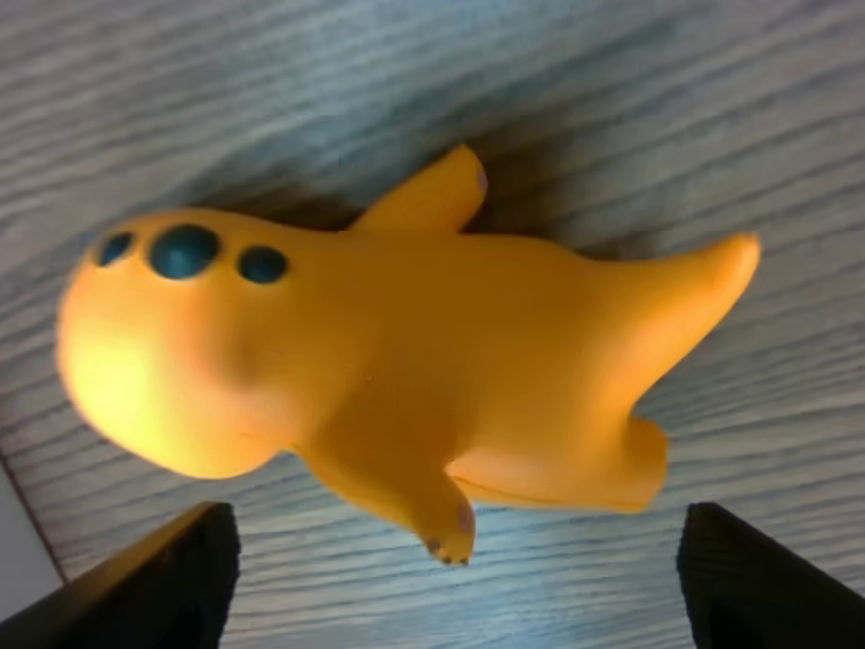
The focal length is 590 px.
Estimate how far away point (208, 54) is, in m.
0.149
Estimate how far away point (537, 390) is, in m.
0.115
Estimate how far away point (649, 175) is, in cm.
15.7
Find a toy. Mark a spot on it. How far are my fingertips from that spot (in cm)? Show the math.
Where the fingertips would meet: pixel (447, 537), depth ≈ 9.5 cm
Toy: pixel (437, 357), depth ≈ 11.4 cm
Forward = object depth - fingertip depth = 11.4 - 9.5 = 1.9 cm
Right of the fingertips ≈ -0.2 cm
Down from the fingertips ≈ -2.8 cm
Total distance = √(forward² + right² + down²) = √(1.9² + (-0.2)² + (-2.8)²) = 3.4 cm
